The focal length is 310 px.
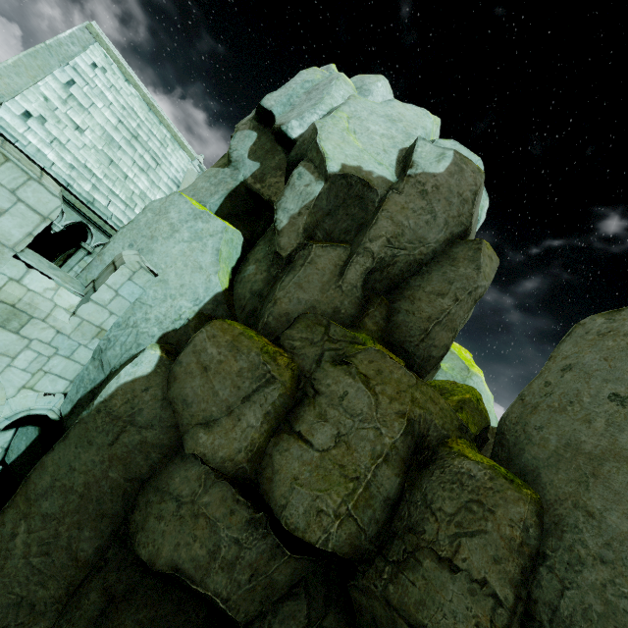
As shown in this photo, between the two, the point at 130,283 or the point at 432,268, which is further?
the point at 432,268

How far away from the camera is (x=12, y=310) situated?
15.0 feet

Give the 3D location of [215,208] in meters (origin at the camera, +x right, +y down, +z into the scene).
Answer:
(-2.78, -2.97, 8.84)

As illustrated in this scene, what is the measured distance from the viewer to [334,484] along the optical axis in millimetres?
3711

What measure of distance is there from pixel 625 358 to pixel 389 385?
266cm

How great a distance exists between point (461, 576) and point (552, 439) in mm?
1819

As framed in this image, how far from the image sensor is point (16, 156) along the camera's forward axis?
4207 mm

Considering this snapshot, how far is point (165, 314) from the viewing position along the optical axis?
5.71 meters

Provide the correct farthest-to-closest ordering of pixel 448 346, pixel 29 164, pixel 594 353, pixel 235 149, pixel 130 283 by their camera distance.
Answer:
1. pixel 235 149
2. pixel 448 346
3. pixel 130 283
4. pixel 29 164
5. pixel 594 353

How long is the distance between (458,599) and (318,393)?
2.77 metres

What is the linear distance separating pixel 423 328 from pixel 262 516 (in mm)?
4181

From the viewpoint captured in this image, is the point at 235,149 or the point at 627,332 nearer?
the point at 627,332

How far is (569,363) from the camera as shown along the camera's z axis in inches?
162

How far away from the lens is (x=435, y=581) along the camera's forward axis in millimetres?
3314

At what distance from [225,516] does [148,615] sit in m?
1.86

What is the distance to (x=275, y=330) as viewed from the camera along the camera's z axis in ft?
19.6

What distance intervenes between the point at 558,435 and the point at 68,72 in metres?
16.8

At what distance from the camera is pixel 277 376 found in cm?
506

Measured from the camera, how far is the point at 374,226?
21.3 ft

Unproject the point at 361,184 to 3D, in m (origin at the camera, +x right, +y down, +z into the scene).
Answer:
(1.05, -2.83, 6.90)

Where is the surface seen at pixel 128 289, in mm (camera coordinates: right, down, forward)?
(-3308, -428, 5586)

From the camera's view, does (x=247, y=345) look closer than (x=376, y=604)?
No

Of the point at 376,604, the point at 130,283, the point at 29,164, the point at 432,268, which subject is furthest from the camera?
the point at 432,268
